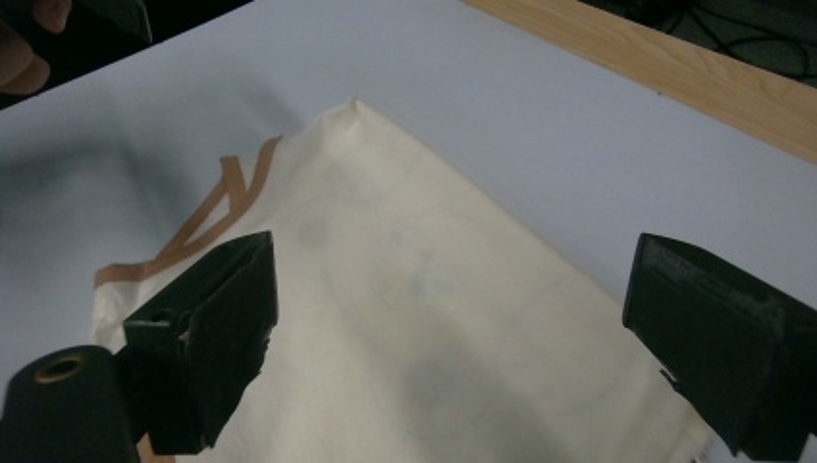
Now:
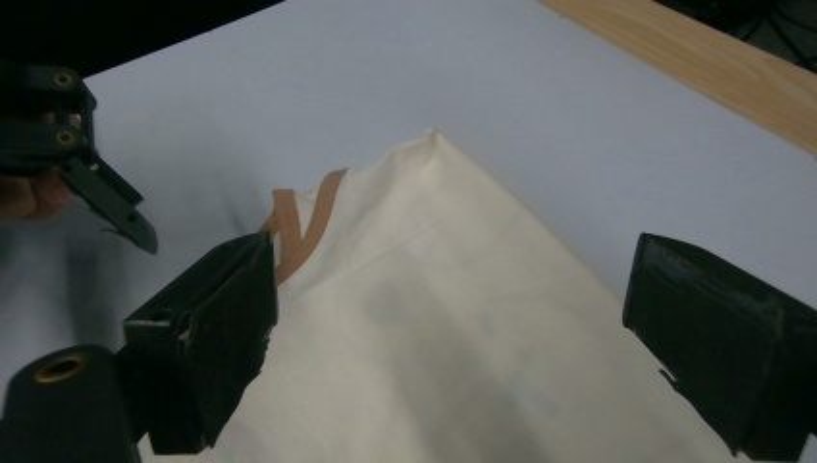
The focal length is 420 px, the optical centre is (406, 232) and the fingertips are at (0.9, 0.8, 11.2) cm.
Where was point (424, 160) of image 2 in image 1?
[347, 122]
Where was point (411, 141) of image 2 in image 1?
[335, 108]
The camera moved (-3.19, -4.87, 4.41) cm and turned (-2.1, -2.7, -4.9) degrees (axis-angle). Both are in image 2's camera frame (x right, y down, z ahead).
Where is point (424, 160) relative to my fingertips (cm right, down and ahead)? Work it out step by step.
Match in image 1: (347, 122)
Lens distortion: small
Without the rotation = (347, 122) rotated by (2.1, 2.7, 4.9) degrees = (377, 102)
Parallax in y = 102 - 160 = -58 px
Pixels from centre = 102 - 232 = -130 px
Depth = (focal length · move down - pixels from centre · move ahead) / parallax = (420 · (-4.87) - (-130) · 4.41) / (-58) = (-2045.4 - (-573.3)) / (-58) = -1472.1 / (-58) = 25.4 cm
Right of the camera = (x - centre x) · depth / focal length = (424 - 406) · 25.4 / 420 = 1.1 cm
Down from the camera = (y - centre y) · depth / focal length = (160 - 232) · 25.4 / 420 = -4.4 cm
Offset = (right, down, depth) - fingertips = (1.1, -4.4, 25.4) - (0.9, 0.8, 11.2) = (0.2, -5.2, 14.2) cm
Is that point where the fingertips would close? no
